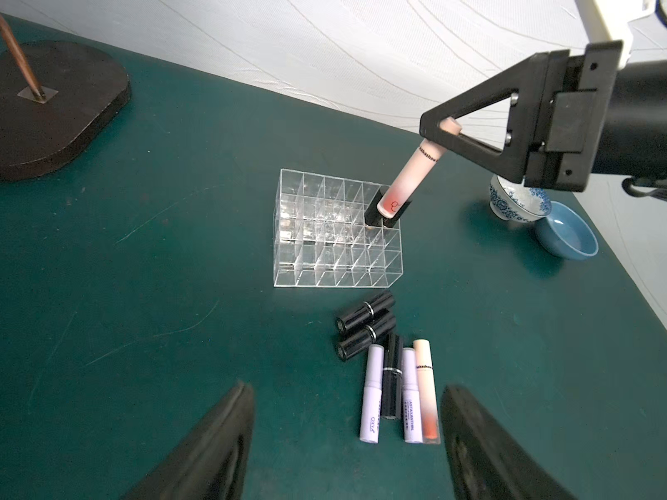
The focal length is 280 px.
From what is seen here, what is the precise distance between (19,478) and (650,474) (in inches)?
24.38

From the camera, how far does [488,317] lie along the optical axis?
37.9cm

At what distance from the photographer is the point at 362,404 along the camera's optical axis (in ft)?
0.904

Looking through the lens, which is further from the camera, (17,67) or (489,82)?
(17,67)

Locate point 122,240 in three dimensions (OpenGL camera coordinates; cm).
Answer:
(-20.6, 0.9, -28.6)

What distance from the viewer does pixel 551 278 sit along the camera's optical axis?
46.5cm

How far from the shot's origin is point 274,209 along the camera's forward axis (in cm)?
35.9

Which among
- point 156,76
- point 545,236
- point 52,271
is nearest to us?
point 52,271

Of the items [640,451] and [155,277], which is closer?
[155,277]

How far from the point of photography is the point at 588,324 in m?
0.433

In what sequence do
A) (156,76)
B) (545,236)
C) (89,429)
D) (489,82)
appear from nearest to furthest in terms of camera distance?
(489,82)
(89,429)
(156,76)
(545,236)

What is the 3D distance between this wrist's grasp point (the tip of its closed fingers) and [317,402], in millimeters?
190

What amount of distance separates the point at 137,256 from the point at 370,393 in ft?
0.845

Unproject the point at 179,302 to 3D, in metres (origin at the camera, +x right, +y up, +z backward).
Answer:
(-0.144, -0.046, -0.273)

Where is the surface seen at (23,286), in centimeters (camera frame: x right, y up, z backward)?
(-25.5, -2.8, -24.5)

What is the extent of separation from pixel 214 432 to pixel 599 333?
0.588 meters

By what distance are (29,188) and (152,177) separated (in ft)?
0.331

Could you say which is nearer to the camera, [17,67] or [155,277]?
[155,277]

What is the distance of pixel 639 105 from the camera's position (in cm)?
12.5

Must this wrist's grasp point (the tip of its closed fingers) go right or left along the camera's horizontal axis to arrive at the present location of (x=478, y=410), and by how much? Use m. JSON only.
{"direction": "right", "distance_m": 0.036}

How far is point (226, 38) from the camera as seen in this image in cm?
41.4

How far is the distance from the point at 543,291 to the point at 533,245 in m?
0.093

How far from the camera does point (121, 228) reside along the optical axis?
0.292 m

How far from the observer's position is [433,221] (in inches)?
17.40

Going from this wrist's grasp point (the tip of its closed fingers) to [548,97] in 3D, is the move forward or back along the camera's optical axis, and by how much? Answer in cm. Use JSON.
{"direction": "forward", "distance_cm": 3.9}

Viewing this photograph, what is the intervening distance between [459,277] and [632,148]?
0.284m

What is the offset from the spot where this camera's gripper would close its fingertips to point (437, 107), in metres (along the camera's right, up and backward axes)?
(0.065, 0.138, -0.086)
